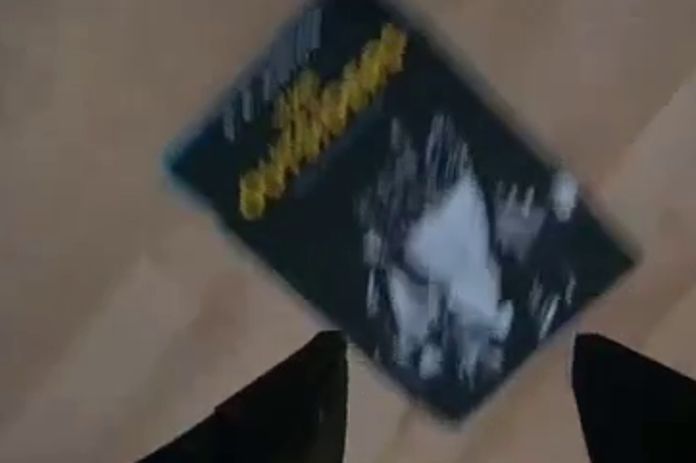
With respect to the gripper tips, the lateral displacement of the black book @ [354, 162] is 1.3 inches to the left.
Only counting the approach direction, the black book @ [354, 162] is forward of the fingertip plane by 8.4 inches.
